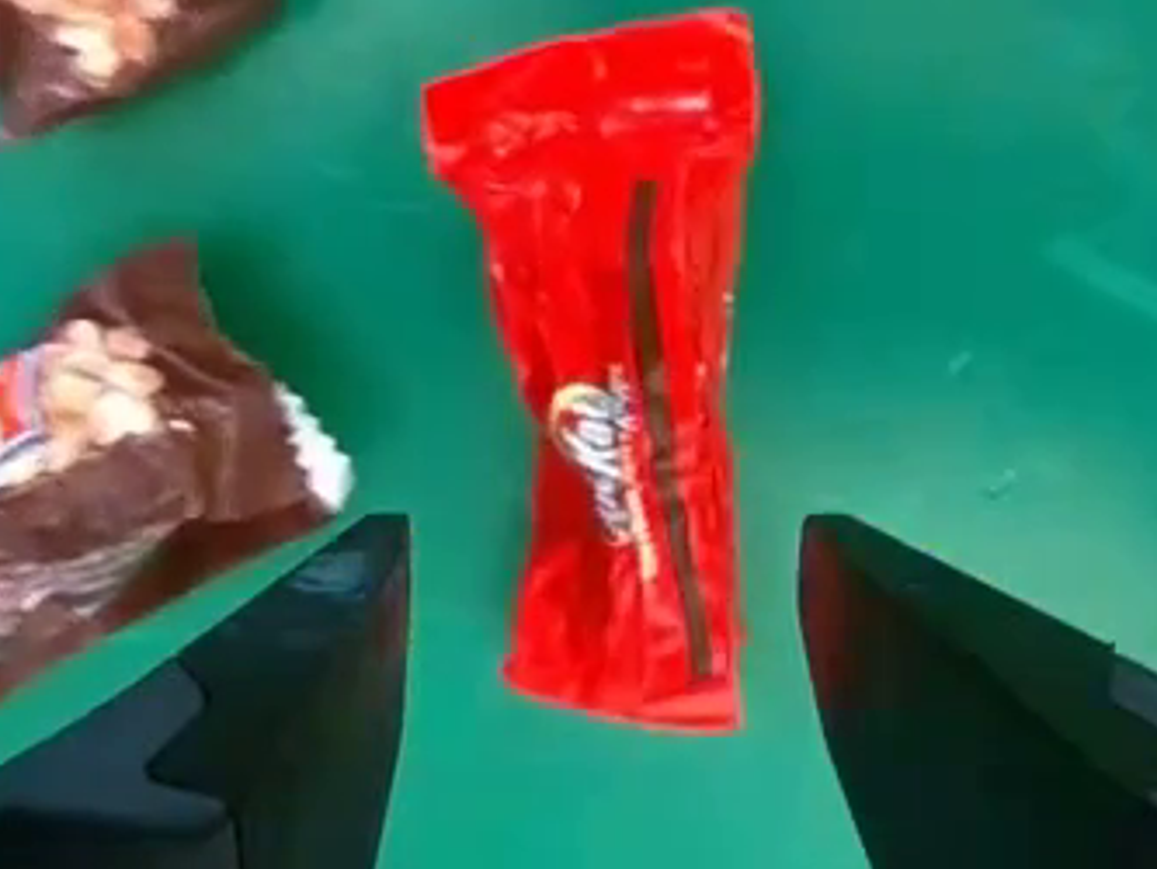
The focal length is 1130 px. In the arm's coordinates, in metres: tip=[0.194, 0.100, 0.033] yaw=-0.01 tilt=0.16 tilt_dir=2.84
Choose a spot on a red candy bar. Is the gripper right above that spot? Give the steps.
Red candy bar: pixel (623, 408)
Spot straight below the gripper: (646, 500)
Offset right in the picture ≈ -0.003 m
Offset up in the picture ≈ 0.010 m
Picture right, in the arm's axes = (cos(yaw), sin(yaw)) = (cos(-0.01), sin(-0.01)) = (1.000, -0.010)
Picture up, in the arm's axes = (-sin(yaw), cos(yaw)) = (0.010, 1.000)
Move = offset right · picture right + offset up · picture up = -0.003 · (1.000, -0.010) + 0.010 · (0.010, 1.000) = (-0.003, 0.010) m
New position = tip + move = (0.194, 0.100) + (-0.003, 0.010) = (0.191, 0.110) m
Length of the move = √((-0.003)² + 0.010²) = 0.010 m
Lined up (within 0.02 m)? 0.010 < 0.02, so yes
